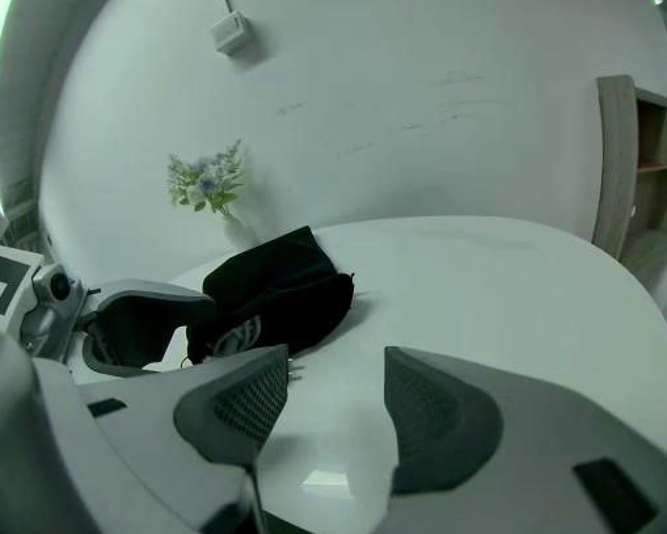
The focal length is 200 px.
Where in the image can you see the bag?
(283, 280)

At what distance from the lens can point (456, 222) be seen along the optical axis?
1.096 ft

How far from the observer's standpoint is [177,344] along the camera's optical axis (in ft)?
0.952

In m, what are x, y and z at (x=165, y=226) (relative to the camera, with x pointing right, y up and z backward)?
(-0.681, 0.151, -0.649)

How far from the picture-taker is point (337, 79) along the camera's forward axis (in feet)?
1.139

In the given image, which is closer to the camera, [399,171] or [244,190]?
[399,171]

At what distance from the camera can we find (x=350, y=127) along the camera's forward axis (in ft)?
1.342

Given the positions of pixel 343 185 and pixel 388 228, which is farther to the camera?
pixel 343 185

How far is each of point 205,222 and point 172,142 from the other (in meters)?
0.298

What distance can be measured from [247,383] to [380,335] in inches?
6.14

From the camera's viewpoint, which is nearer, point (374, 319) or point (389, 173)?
point (374, 319)

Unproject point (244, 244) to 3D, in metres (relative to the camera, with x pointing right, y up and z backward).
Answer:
(-0.281, 0.067, -0.589)

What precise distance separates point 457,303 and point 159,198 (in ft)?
3.088

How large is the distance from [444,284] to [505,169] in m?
0.450

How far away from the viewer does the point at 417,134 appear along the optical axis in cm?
39.3

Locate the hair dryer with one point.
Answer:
[239,335]

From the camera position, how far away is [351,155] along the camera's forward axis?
0.445 m

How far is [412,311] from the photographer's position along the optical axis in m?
0.212

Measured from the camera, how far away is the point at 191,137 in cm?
45.4
